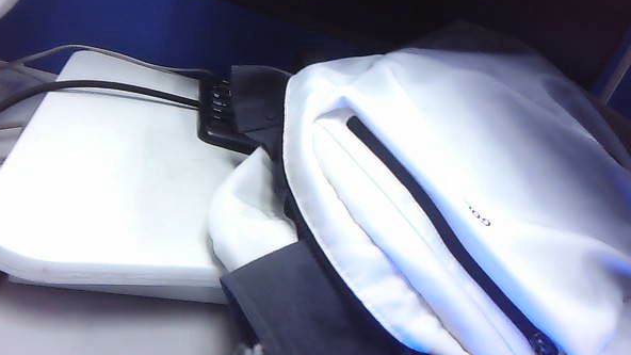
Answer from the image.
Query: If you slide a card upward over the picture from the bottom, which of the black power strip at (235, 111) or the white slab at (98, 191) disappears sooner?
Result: The white slab.
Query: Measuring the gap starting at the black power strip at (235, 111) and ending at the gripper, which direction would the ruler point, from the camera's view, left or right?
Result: Right.
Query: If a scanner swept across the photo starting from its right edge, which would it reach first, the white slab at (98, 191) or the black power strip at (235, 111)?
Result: The black power strip.
